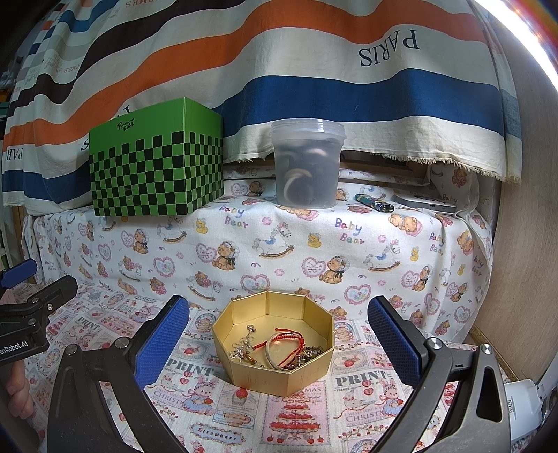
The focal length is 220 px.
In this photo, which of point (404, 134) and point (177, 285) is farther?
point (177, 285)

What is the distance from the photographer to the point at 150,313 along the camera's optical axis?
25.0 centimetres

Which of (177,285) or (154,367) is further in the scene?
(177,285)

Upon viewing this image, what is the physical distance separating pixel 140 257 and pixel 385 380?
343 millimetres

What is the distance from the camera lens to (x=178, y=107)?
177mm

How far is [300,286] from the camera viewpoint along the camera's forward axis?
25.5cm

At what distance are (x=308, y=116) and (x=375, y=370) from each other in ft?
1.077

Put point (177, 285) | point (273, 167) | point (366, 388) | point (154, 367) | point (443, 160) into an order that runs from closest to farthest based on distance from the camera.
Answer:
point (154, 367) → point (366, 388) → point (443, 160) → point (177, 285) → point (273, 167)

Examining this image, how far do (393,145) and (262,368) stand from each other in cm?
29.7

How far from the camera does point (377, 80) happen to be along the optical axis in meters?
0.227

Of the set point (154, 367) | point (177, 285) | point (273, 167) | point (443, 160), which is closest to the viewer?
point (154, 367)

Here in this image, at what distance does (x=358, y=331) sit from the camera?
0.768ft

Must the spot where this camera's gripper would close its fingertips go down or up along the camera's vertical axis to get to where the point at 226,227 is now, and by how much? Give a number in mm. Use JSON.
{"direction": "up", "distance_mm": 46}

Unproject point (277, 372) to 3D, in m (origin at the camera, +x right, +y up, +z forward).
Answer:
(-0.001, -0.108, 0.143)

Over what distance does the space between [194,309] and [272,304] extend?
0.365ft

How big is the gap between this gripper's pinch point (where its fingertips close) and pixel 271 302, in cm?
14.1

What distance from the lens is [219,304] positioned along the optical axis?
276mm

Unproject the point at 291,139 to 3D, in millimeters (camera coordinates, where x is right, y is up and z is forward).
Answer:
(14, 107, 224)

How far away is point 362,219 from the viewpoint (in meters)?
0.224

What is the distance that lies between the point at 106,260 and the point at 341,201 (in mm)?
391

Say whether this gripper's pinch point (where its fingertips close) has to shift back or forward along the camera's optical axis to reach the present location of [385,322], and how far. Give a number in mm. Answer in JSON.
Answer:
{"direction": "back", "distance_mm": 45}

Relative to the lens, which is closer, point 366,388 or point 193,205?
point 366,388

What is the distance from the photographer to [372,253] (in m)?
0.230

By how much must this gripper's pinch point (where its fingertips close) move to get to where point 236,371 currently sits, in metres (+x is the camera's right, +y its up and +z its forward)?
(-0.037, -0.079, 0.023)

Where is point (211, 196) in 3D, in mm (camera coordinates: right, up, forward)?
(-95, 54, 284)

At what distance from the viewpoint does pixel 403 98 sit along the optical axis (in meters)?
0.189

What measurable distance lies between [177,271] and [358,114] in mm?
345
